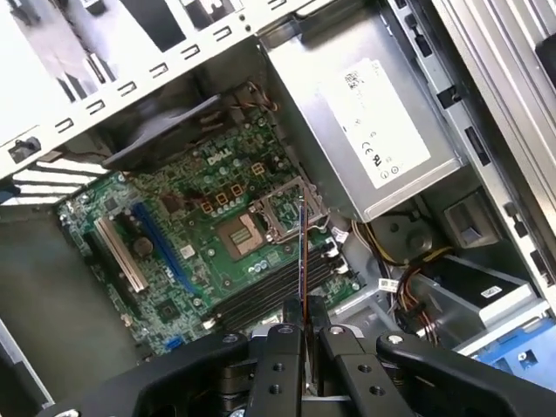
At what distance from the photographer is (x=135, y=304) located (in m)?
0.369

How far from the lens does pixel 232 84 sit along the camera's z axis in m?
0.284

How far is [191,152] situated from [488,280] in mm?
294

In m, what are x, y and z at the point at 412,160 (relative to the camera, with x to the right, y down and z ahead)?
(0.088, -0.031, 0.226)

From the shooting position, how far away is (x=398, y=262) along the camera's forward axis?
382 mm

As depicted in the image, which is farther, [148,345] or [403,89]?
[148,345]

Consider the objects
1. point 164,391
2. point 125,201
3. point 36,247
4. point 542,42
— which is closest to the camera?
point 164,391

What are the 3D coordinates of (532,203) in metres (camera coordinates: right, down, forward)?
(0.160, -0.003, 0.213)

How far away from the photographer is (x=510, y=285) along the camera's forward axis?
237 millimetres

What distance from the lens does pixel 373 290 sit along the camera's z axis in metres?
0.381

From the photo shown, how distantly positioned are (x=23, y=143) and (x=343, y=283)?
30.4cm

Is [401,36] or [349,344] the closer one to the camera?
[349,344]

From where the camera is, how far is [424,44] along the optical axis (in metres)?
0.213

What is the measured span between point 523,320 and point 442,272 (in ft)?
0.294

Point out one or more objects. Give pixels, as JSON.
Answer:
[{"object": "ram", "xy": [300, 252]}]

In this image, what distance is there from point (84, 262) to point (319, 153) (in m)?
0.281

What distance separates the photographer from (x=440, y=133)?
225mm

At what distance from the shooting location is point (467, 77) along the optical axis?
0.686 ft
